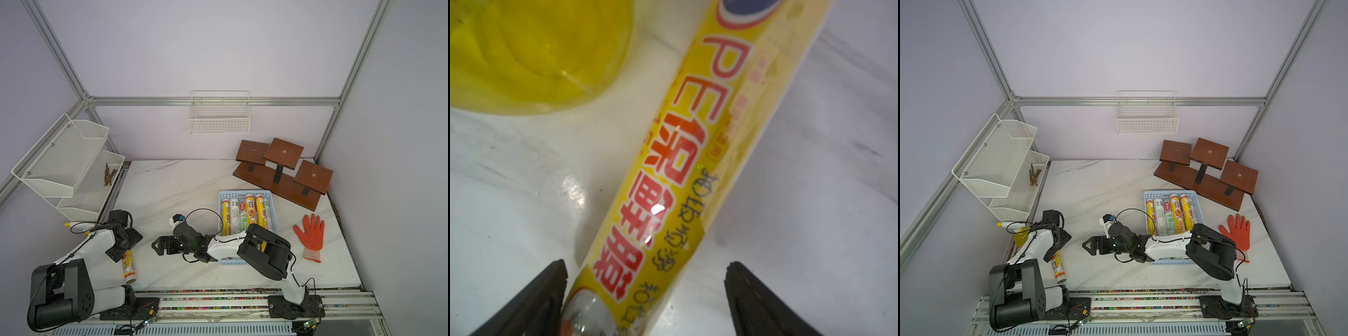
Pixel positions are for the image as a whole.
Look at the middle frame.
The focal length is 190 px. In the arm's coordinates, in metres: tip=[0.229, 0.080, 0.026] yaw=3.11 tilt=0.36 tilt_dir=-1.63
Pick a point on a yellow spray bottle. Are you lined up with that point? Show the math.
Yellow spray bottle: at (501, 49)
Spot straight below the gripper: (649, 258)
Gap right in the image: about -0.070 m
Gap up in the image: about 0.103 m
Image right, in the arm's axes = (cos(yaw), sin(yaw)) = (cos(3.11), sin(3.11)) = (-1.000, 0.032)
Image up, in the arm's axes = (-sin(yaw), cos(yaw)) = (-0.032, -1.000)
Move = gap right * image right + gap up * image up = -0.070 * (-1.000, 0.032) + 0.103 * (-0.032, -1.000) = (0.067, -0.105) m
Goal = tip + move = (0.229, 0.080) + (0.067, -0.105) = (0.296, -0.025) m
Distance to move = sqrt(0.067^2 + (-0.105)^2) = 0.125 m
Lined up (within 0.02 m)? 0.125 >= 0.02, so no
